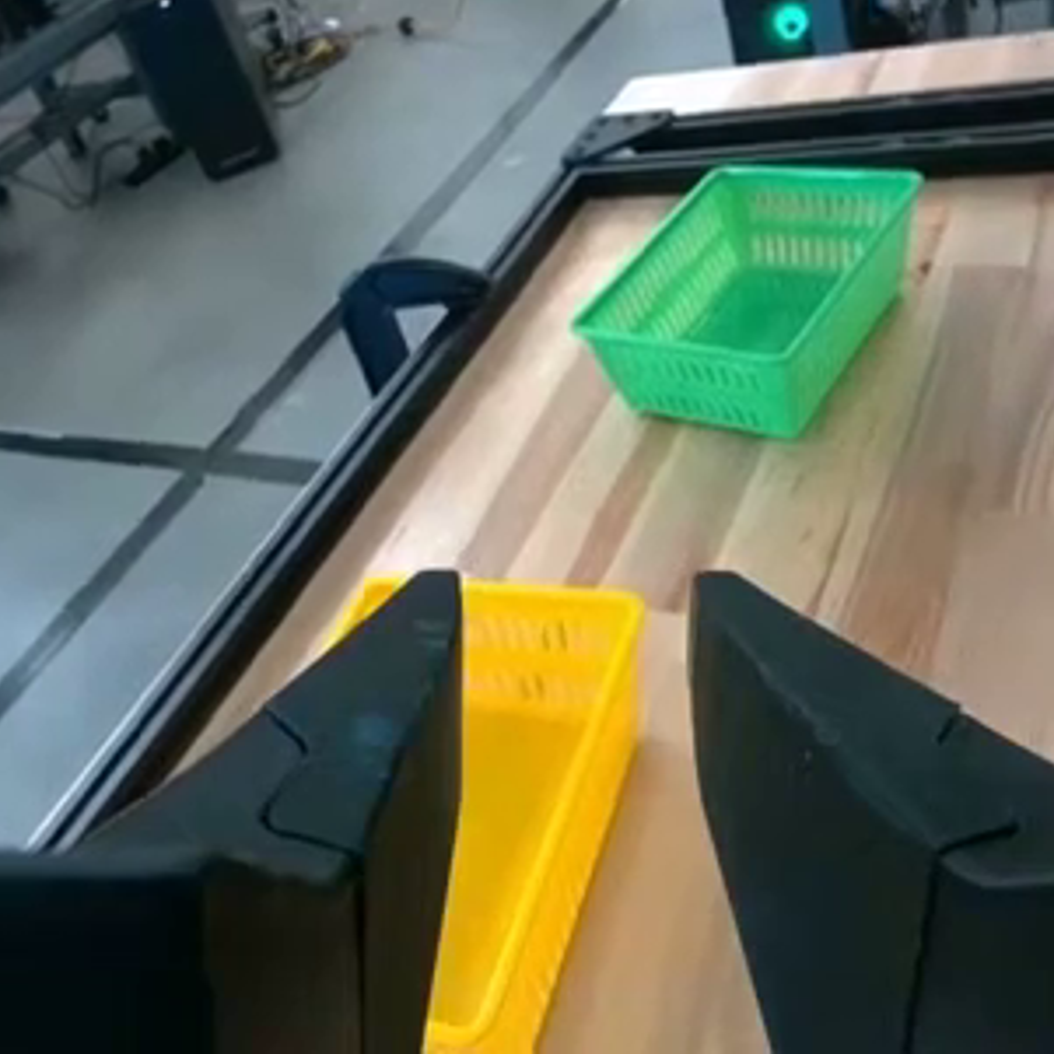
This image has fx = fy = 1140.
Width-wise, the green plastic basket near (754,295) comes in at sixteen centimetres.
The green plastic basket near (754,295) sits sixty centimetres from the camera.
